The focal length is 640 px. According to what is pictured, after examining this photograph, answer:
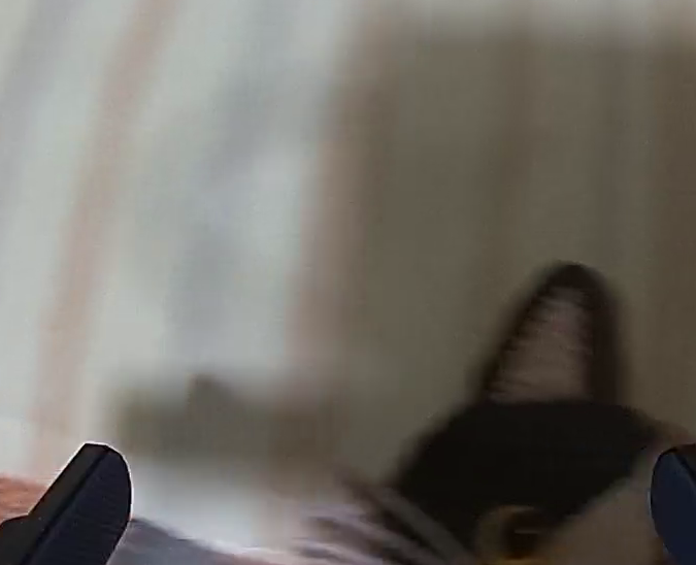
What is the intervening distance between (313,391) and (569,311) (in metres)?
0.063

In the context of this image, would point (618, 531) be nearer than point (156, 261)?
Yes

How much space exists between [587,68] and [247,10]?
0.094 metres

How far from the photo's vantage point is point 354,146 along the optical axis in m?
0.154

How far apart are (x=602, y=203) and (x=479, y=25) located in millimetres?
58

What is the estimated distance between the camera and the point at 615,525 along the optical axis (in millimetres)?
134

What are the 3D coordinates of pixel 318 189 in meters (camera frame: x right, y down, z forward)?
(-0.007, -0.023, 0.154)

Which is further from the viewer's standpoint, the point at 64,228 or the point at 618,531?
the point at 64,228

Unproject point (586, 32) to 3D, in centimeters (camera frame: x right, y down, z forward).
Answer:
(6.5, -6.8, 15.4)

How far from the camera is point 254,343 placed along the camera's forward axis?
0.149 meters

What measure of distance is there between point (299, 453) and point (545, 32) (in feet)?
0.413

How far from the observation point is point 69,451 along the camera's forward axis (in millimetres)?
149

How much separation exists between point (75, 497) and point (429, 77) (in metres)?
0.126

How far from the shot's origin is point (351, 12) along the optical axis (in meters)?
0.161

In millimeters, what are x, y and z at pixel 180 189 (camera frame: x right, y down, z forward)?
(-43, -24, 157)

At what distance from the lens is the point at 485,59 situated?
0.155 meters

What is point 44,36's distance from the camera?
16.9cm

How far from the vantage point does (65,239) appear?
158 mm

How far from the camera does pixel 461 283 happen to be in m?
0.147

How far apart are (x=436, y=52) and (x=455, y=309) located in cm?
6.8
